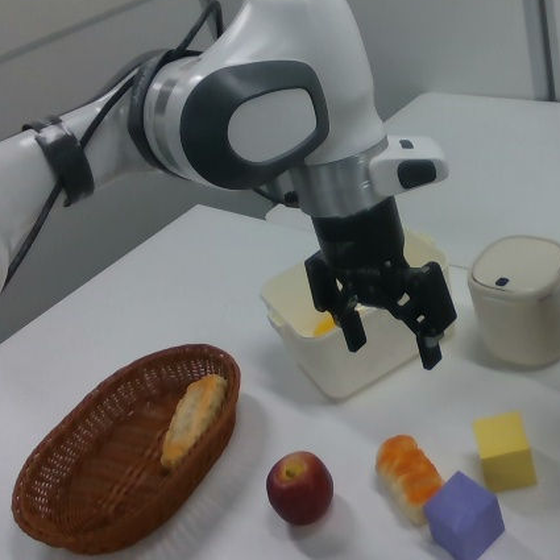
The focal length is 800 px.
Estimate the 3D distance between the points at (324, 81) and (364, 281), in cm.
19.5
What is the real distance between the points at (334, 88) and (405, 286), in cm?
19.6
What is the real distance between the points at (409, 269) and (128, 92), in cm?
27.0
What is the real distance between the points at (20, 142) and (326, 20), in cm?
23.9
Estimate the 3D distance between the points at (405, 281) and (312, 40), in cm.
22.2
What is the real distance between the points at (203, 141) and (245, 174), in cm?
3.9
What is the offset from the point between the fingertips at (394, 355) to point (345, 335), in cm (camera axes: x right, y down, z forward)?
-4.7, -1.7, 1.2
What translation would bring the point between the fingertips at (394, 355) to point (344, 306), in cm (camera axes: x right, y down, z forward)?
-4.6, -4.8, -2.0
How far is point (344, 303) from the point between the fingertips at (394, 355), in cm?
7.2
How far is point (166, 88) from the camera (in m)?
0.58
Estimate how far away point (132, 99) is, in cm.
61.6
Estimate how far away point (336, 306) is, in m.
0.76
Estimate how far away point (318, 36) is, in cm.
59.1
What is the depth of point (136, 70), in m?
0.64
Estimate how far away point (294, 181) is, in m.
0.66
